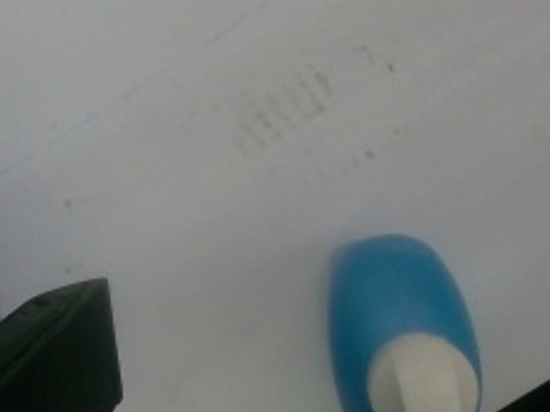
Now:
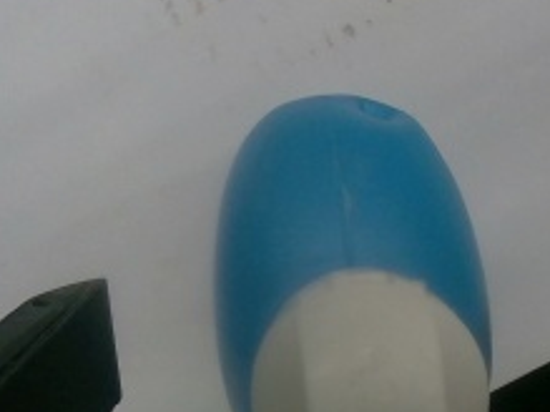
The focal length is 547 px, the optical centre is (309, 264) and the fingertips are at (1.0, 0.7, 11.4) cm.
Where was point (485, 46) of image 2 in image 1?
[469, 155]
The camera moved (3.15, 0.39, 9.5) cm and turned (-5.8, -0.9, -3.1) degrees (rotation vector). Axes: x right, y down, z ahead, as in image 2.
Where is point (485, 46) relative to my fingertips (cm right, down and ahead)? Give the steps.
Same point in image 1: (469, 155)
Lens distortion: small
Without the rotation = (469, 155) rotated by (5.8, 0.9, 3.1) degrees = (490, 105)
Disparity in y = 105 - 46 = 59 px
Pixels from centre = 105 - 264 = -159 px
Depth = (focal length × move down - pixels from centre × move ahead) / disparity = (547 × 0.39 - (-159) × 9.5) / 59 = (213.33 - (-1510.5)) / 59 = 1723.83 / 59 = 29.2 cm
Right of the camera = (x - centre x) × depth / focal length = (485 - 309) × 29.2 / 547 = 9.4 cm
Down from the camera = (y - centre y) × depth / focal length = (46 - 264) × 29.2 / 547 = -11.6 cm
From the fingertips = (right, down, depth) - fingertips = (9.4, -11.6, 29.2) - (1.0, 0.7, 11.4) = (8.4, -12.3, 17.8) cm
Would closing now pinch that exact spot? no
